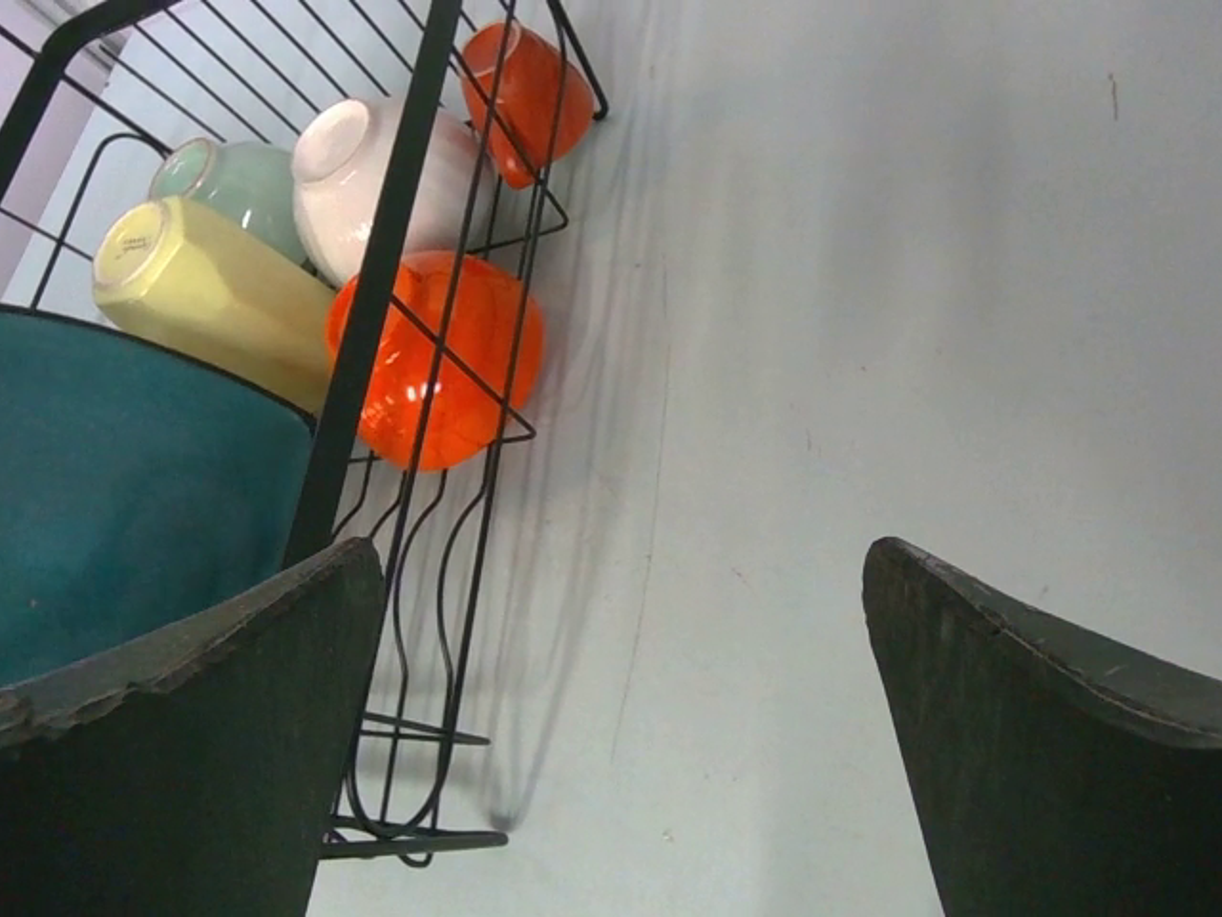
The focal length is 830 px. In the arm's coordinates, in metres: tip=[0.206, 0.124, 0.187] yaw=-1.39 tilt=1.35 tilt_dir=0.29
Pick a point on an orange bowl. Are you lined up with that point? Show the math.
Orange bowl: pixel (464, 409)
Going straight down, the gripper lands at: (841, 699)
Gap right in the image ≈ -0.138 m
Gap up in the image ≈ 0.127 m
Image right, in the arm's axes = (cos(yaw), sin(yaw)) = (cos(-1.39), sin(-1.39)) = (0.180, -0.984)
Image up, in the arm's axes = (-sin(yaw), cos(yaw)) = (0.984, 0.180)
Move = gap right × image right + gap up × image up = -0.138 × (0.180, -0.984) + 0.127 × (0.984, 0.180) = (0.100, 0.159) m
Goal = tip + move = (0.206, 0.124) + (0.100, 0.159) = (0.306, 0.283) m
Length of the move = √(0.100² + 0.159²) = 0.188 m
Lined up (within 0.02 m)? 0.188 ≥ 0.02, so no
